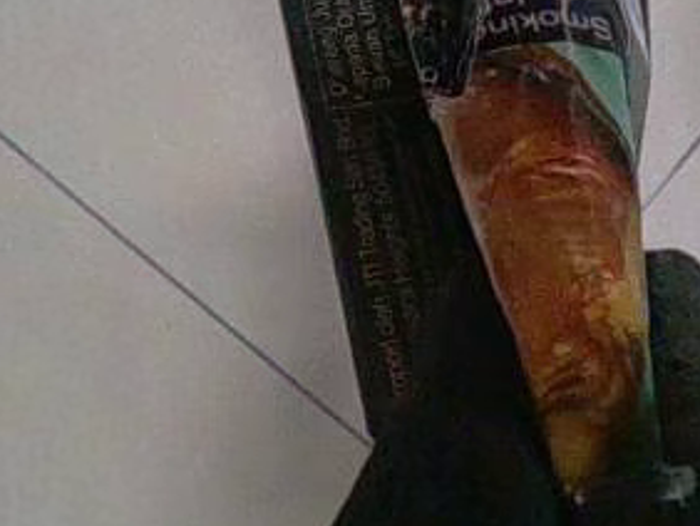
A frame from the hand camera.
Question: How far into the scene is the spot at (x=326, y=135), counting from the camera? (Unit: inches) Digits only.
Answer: 5.1

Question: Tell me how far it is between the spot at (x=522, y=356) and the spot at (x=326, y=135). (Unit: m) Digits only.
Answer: 0.066

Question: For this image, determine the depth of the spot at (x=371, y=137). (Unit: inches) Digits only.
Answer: 5.0

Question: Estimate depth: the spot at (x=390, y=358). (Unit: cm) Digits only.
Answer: 11.9

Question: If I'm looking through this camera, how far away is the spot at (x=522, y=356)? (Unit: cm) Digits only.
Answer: 7.0

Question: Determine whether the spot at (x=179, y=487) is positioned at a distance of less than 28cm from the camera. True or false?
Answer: False.

